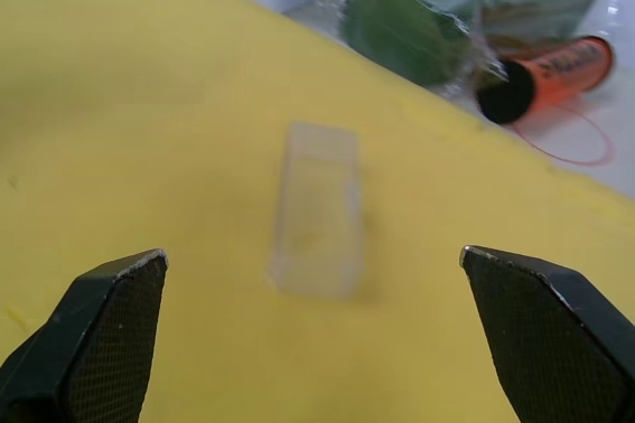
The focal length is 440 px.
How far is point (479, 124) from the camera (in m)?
0.307
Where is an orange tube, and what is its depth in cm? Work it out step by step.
Position in the image: (553, 77)
Endpoints: (537, 57), (556, 103)
Size in pixels = sqrt((556 - 537)^2 + (103 - 57)^2) = 50 px
True size ≈ 4.1 cm
Distance from the camera = focal length * true size / size in pixels = 440 * 4.1 / 50 = 36.1 cm
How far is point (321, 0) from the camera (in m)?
0.461
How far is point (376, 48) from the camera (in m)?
0.388
